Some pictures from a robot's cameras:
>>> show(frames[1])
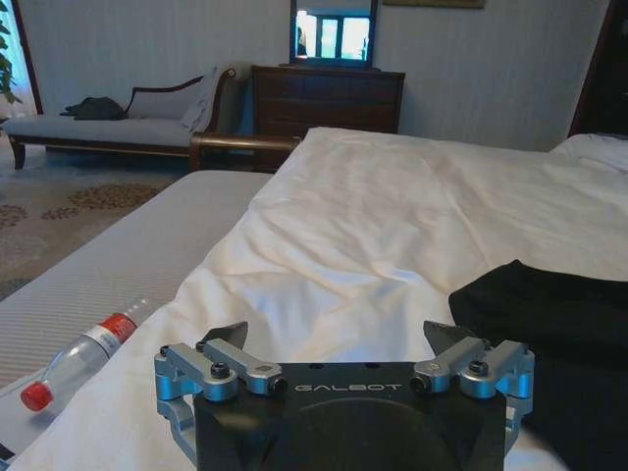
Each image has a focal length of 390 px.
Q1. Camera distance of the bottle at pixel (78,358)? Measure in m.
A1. 0.52

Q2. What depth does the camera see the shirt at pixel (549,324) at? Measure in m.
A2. 0.42

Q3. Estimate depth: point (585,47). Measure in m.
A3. 3.07

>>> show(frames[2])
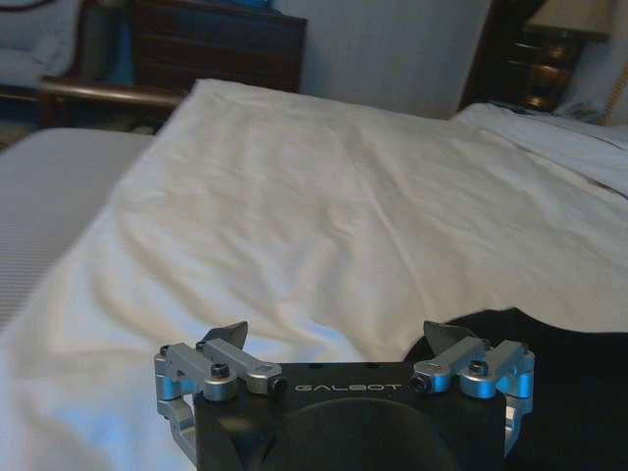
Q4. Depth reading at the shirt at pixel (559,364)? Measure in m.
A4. 0.38

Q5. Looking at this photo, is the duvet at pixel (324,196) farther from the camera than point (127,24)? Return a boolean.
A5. false

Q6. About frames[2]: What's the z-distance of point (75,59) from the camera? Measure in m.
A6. 2.26

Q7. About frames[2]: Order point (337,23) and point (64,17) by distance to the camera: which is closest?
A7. point (64,17)

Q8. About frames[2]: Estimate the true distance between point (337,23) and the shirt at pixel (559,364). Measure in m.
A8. 3.21

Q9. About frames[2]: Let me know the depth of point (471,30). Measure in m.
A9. 3.19

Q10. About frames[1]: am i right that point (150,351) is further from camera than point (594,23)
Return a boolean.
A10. false

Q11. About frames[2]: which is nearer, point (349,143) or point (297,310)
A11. point (297,310)

